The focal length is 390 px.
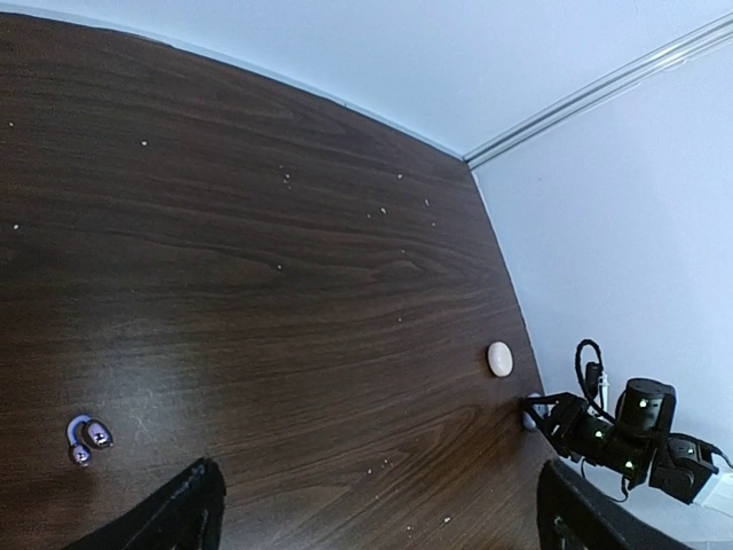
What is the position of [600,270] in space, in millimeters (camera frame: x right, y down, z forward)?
(408, -30, 623)

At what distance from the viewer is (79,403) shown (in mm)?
171

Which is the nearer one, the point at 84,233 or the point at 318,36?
the point at 84,233

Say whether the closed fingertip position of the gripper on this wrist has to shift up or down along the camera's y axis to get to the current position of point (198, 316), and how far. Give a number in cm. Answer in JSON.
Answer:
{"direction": "up", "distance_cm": 3.2}

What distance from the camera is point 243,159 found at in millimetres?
326

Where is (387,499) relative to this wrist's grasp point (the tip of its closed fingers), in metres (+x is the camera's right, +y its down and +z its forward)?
(0.009, 0.136, 0.216)

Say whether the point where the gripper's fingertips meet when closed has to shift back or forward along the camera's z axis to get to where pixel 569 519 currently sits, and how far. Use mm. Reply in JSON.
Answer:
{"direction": "back", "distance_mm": 21}

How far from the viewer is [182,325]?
23.9 cm

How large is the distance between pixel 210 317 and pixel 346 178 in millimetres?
241

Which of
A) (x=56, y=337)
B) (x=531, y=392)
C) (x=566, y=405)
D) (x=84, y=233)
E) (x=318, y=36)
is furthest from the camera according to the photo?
(x=531, y=392)

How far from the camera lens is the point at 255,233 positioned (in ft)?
1.019

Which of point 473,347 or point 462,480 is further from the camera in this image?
point 473,347

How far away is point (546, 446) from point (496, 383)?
0.194 meters

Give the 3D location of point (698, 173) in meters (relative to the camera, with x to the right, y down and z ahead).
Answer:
(0.561, -0.198, 0.492)

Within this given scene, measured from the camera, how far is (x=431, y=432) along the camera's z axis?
0.382m

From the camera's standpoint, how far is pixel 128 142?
0.244 meters

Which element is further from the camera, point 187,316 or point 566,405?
point 566,405

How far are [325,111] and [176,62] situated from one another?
0.196 meters

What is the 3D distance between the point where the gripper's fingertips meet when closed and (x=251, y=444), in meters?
0.184

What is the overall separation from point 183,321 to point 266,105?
0.831ft

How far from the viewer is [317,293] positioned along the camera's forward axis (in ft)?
1.106

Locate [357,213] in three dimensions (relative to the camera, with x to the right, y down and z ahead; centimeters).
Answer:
(-2.1, -8.1, 41.9)

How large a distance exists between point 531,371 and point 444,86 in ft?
1.612

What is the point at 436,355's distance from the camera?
434mm

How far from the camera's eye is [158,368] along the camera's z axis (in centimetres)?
21.6

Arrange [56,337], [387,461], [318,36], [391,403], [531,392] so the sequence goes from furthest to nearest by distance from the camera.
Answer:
[531,392], [318,36], [391,403], [387,461], [56,337]

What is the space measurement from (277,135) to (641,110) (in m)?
0.647
